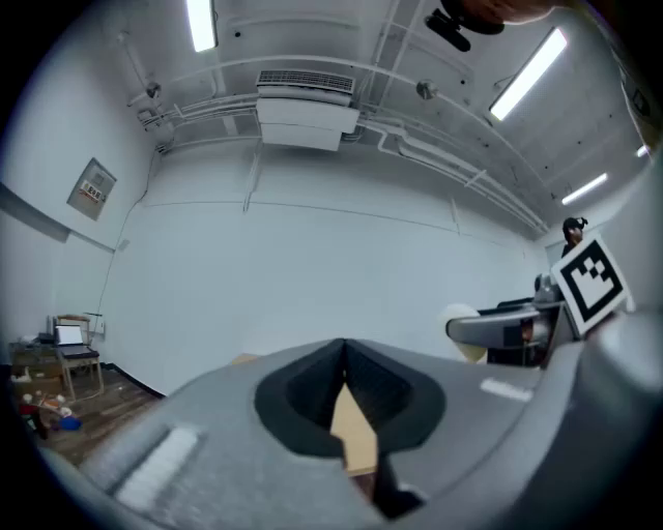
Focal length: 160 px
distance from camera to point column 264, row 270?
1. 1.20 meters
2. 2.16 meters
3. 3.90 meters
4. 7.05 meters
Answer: 1
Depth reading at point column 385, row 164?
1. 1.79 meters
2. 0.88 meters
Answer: 1
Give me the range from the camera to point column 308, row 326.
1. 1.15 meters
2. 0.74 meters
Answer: 1
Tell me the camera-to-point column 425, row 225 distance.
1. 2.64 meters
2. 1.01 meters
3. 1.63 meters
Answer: 3
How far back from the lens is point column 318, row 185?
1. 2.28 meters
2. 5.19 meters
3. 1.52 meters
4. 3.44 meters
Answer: 3
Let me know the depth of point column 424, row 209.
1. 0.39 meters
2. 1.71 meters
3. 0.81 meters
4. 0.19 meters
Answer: 2
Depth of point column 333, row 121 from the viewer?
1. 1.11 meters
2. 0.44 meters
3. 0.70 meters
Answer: 1
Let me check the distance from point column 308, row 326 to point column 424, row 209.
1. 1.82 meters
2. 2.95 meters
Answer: 1
